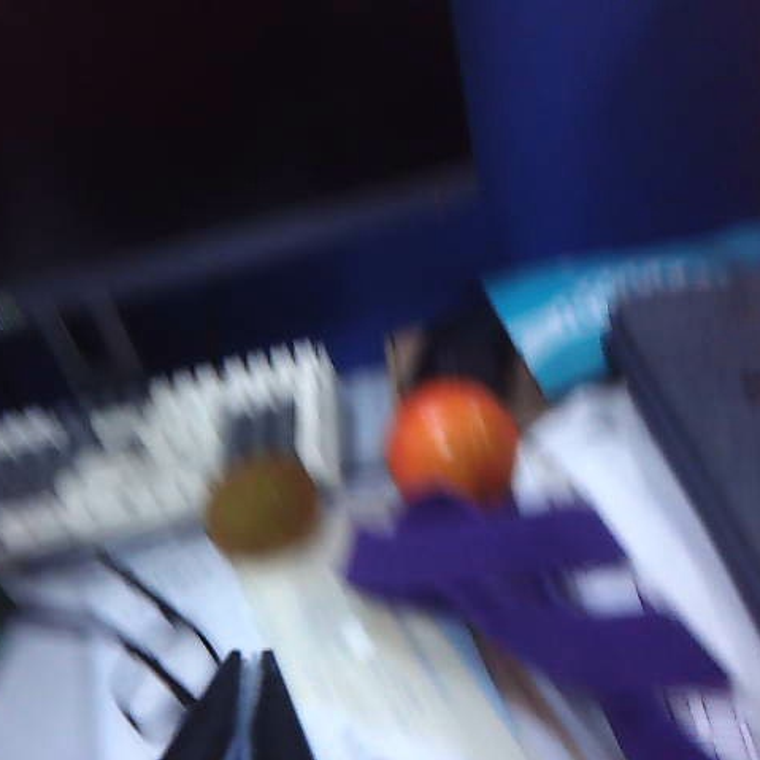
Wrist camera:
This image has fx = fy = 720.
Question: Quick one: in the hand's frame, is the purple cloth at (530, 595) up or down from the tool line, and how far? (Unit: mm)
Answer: 157mm down

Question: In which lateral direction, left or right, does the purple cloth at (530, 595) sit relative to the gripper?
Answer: right

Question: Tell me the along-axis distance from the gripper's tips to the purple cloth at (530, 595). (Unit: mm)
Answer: 153mm

